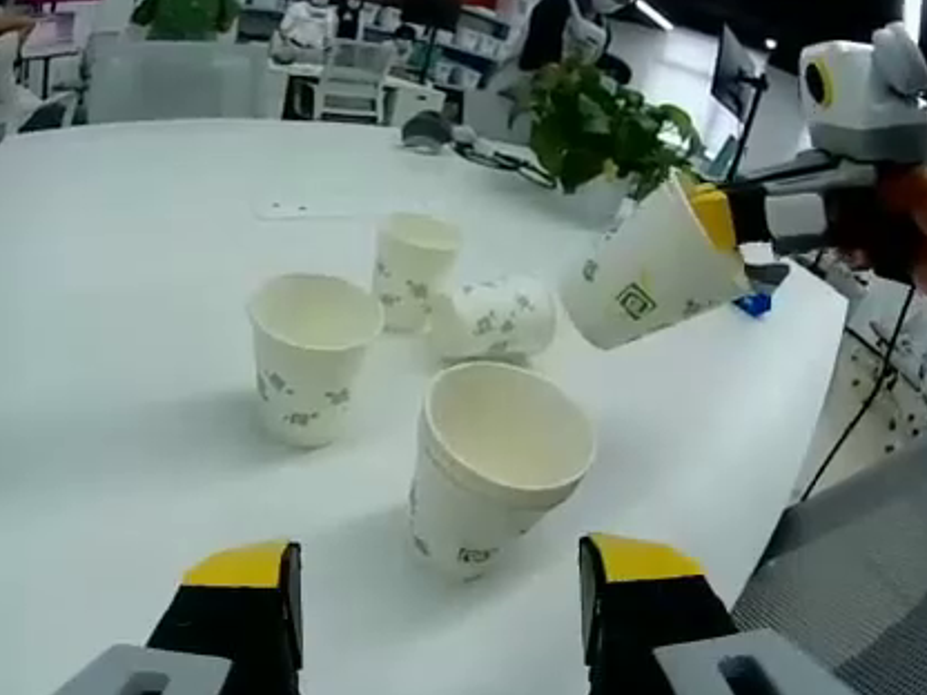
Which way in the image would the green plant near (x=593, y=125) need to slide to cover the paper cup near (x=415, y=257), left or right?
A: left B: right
A
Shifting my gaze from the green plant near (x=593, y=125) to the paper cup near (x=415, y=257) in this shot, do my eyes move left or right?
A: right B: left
B
